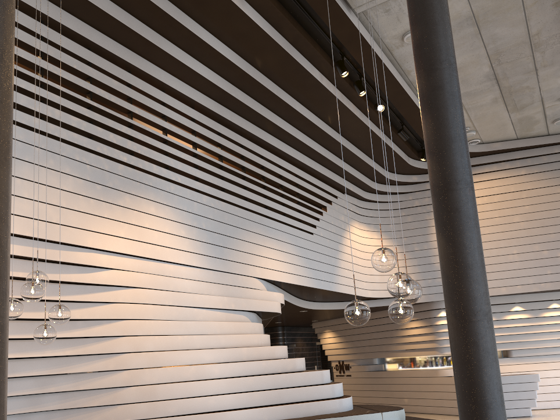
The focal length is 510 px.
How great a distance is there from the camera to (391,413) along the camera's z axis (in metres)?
5.97

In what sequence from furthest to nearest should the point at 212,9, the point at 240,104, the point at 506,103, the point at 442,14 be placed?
the point at 506,103
the point at 240,104
the point at 212,9
the point at 442,14

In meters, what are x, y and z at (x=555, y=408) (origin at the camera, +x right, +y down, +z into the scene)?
(6.57, 4.70, 11.79)

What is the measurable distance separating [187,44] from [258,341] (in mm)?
3956

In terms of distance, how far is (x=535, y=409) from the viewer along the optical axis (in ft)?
38.8

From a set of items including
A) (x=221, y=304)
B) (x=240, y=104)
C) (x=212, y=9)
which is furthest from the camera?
(x=240, y=104)

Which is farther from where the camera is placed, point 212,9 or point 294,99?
point 294,99

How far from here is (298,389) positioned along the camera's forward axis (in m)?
6.15

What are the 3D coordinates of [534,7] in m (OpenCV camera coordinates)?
(3.51, -2.77, 7.47)

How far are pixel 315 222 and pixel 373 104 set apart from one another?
2426 mm

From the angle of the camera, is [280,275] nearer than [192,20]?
No

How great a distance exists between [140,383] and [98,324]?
2.58 ft

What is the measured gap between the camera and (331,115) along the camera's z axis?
30.4 ft

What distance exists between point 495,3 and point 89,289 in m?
6.42

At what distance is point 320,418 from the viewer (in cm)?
571

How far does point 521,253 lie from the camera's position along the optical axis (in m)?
11.6

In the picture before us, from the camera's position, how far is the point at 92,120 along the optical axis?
18.9ft

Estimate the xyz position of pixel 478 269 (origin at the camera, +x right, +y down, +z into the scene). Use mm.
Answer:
(1694, 506, 4358)

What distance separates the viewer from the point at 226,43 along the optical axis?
23.2ft

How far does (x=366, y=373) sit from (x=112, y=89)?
1114 centimetres

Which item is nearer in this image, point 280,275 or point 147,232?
point 147,232

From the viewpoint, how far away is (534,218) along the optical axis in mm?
11721

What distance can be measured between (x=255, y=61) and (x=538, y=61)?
480 centimetres
